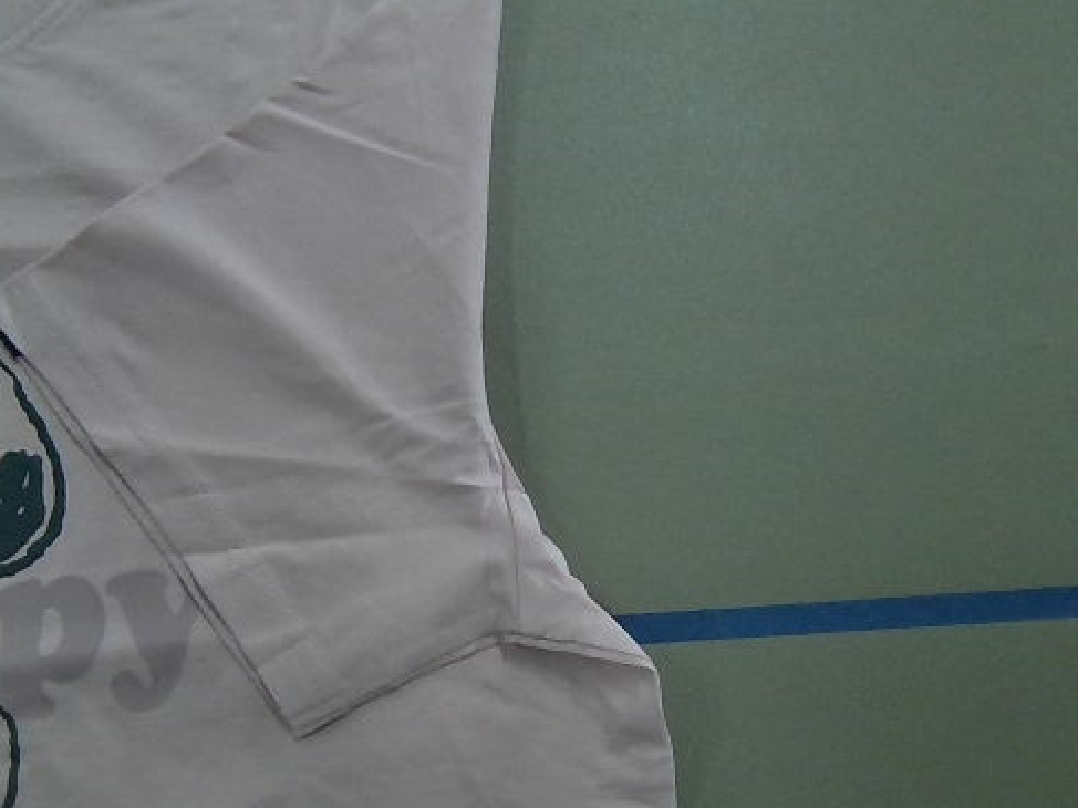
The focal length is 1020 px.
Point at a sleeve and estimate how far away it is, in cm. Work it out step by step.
Location: (257, 335)
Opposite edges: (237, 127), (361, 700)
Apparent span = √((361 - 237)² + (700 - 127)²) = 586 px
True span ≈ 19.2 cm
Distance = focal length · true span / apparent span = 1020 · 19.2 / 586 = 33.4 cm
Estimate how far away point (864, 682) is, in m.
0.32
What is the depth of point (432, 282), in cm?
33.1
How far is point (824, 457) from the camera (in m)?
0.33
